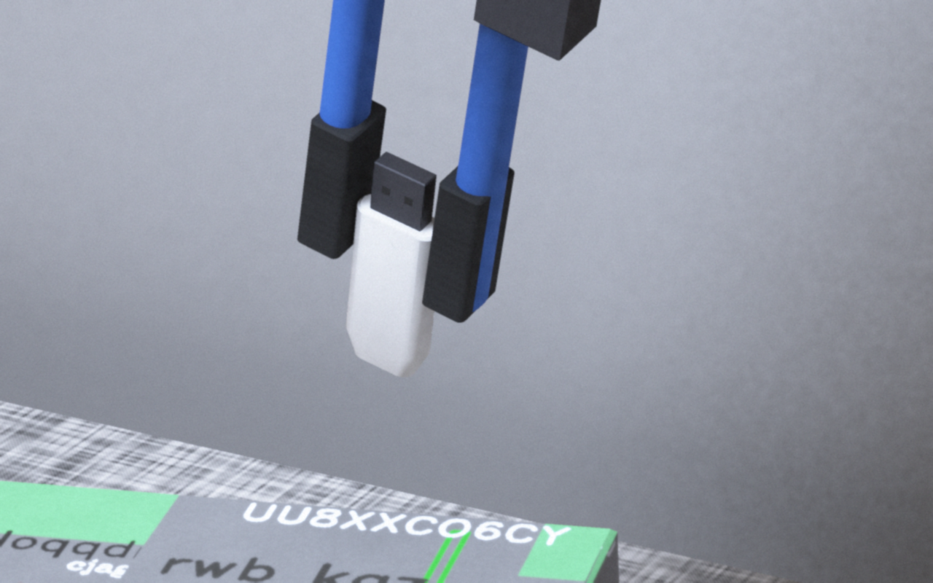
**Now find how far the USB stick seen at <392, 268> is from the spot at <362, 345>.**
~0.9 inches

**Now find how far the spot at <129, 453> is from the spot at <393, 471>.**
~3.2 inches

**Now find how far the spot at <697, 417> is from the spot at <129, 530>.**
~19.6 inches

**Now find how far the spot at <192, 348> is from the spot at <790, 37>.**
~8.9 inches

**If I'm looking through this camera, how far away is the USB stick seen at <392, 268>?**
~32.0 inches

**What's the z-distance of the spot at <192, 348> from the camera?**
~45.5 inches

**I'd like the distance from the camera to the spot at <129, 530>.**
~23.2 inches

**Which is the more distant of the spot at <697, 417> and the spot at <362, 345>?**
the spot at <697, 417>

